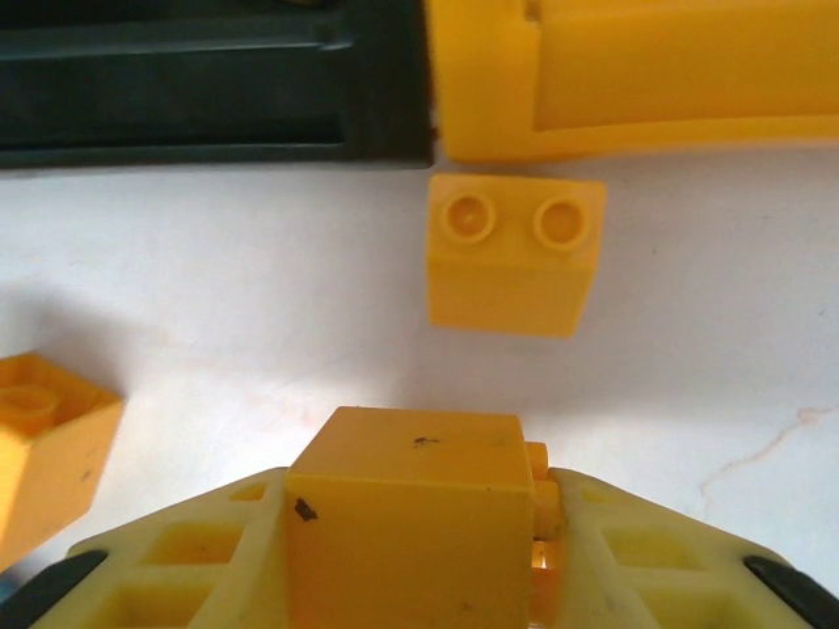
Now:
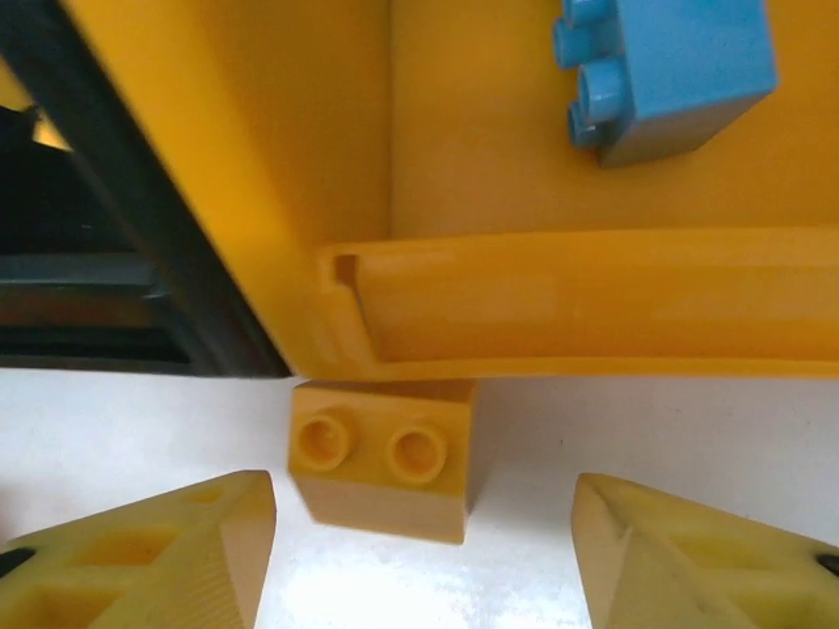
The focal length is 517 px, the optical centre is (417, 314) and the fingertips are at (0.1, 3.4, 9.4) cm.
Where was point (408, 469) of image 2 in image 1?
[551, 238]
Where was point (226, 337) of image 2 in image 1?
[392, 103]
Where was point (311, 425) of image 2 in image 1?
[459, 201]
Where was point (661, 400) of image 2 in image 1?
[750, 205]
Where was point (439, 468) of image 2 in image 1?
[584, 235]
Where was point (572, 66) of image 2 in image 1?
out of view
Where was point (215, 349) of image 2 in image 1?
[373, 122]
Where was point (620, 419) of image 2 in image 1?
[708, 229]
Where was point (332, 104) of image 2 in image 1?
out of view
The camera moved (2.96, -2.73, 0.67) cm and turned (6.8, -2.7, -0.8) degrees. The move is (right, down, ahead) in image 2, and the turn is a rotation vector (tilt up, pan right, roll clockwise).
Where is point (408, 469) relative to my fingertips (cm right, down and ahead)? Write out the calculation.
Match in image 1: (551, 238)
Lens distortion: small
Corrected for the turn = (551, 238) rotated by (-6.8, 2.7, 0.8) degrees = (576, 301)
Parallax in x = 576 − 408 = 168 px
Pixels from centre = 576 − 417 = 159 px
Depth = (focal length × move right − pixels from centre × move ahead) ÷ parallax = (517 × 2.96 − 159 × 0.67) ÷ 168 = (1530.32 − 106.53) ÷ 168 = 1423.79 ÷ 168 = 8.5 cm
Right of the camera = (x − centre x) × depth ÷ focal length = (408 − 417) × 8.5 ÷ 517 = -0.1 cm
Down from the camera = (y − centre y) × depth ÷ focal length = (469 − 314) × 8.5 ÷ 517 = 2.5 cm
From the fingertips = (right, down, depth) − fingertips = (-0.1, 2.5, 8.5) − (0.1, 3.4, 9.4) = (-0.2, -0.9, -0.9) cm
Between the fingers? maybe
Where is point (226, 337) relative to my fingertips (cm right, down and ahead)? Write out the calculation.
Match in image 1: (392, 103)
Lens distortion: small
Corrected for the turn = (392, 103) rotated by (-6.8, 2.7, 0.8) degrees = (419, 172)
Parallax in x = 419 − 226 = 193 px
Pixels from centre = 419 − 417 = 2 px
Depth = (focal length × move right − pixels from centre × move ahead) ÷ parallax = (517 × 2.96 − 2 × 0.67) ÷ 193 = (1530.32 − 1.34) ÷ 193 = 1528.98 ÷ 193 = 7.9 cm
Right of the camera = (x − centre x) × depth ÷ focal length = (226 − 417) × 7.9 ÷ 517 = -2.9 cm
Down from the camera = (y − centre y) × depth ÷ focal length = (337 − 314) × 7.9 ÷ 517 = 0.4 cm
From the fingertips = (right, down, depth) − fingertips = (-2.9, 0.4, 7.9) − (0.1, 3.4, 9.4) = (-3.0, -3.0, -1.5) cm
Between the fingers? no
